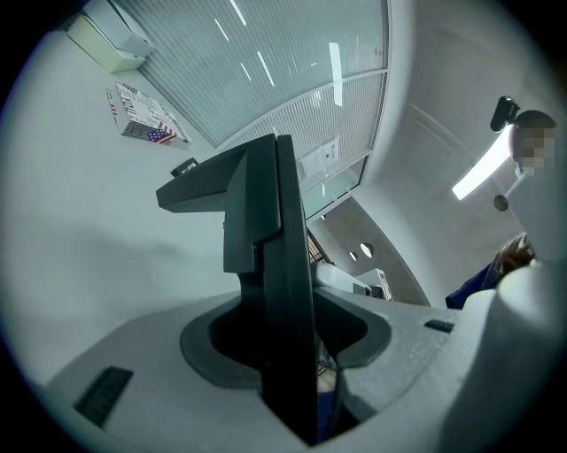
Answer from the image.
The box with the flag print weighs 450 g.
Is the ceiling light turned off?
No, it is on
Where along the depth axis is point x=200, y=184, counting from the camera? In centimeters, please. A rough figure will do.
11 cm
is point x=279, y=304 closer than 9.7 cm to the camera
yes
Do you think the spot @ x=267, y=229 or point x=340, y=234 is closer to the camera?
the spot @ x=267, y=229
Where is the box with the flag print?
It is on the white surface, near the glass partition.
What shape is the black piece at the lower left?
Rectangular
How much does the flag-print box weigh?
450 g
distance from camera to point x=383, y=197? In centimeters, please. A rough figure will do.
244 cm
